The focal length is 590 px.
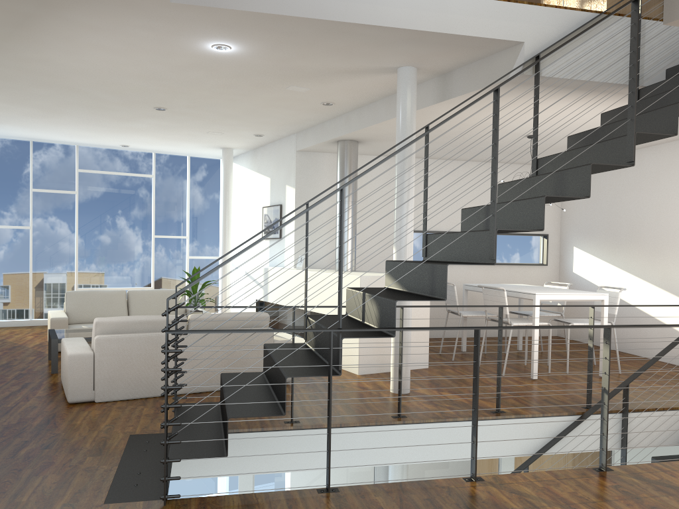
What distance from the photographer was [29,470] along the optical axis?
2.73 m

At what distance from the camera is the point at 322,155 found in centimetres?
687

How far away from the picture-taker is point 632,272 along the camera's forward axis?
20.8 feet

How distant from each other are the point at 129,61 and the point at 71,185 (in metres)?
4.18

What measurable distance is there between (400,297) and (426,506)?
0.94 metres

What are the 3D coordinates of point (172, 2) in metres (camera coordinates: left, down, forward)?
(0.92, -1.48, 3.25)

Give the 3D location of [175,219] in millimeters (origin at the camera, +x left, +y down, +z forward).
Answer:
(2399, -744, 8593)

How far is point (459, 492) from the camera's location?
8.43ft

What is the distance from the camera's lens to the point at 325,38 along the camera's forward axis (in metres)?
3.75

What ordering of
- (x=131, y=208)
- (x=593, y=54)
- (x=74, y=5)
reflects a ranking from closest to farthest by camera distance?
(x=74, y=5) → (x=593, y=54) → (x=131, y=208)

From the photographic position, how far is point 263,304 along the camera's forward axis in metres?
6.87

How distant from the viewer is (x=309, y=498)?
2484mm

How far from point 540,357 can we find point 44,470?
4.75m

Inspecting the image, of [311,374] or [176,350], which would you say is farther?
[311,374]

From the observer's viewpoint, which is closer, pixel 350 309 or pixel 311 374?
pixel 311 374

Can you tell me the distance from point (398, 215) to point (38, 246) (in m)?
5.56

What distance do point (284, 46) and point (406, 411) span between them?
2550 millimetres

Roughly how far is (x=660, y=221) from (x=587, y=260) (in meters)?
1.21

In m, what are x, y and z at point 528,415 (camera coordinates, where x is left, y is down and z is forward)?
(-1.24, 0.95, 3.85)

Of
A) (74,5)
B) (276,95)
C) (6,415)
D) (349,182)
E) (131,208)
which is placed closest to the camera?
(349,182)

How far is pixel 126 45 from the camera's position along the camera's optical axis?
395cm

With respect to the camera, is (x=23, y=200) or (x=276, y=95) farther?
(x=23, y=200)

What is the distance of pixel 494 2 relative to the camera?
3.69 metres
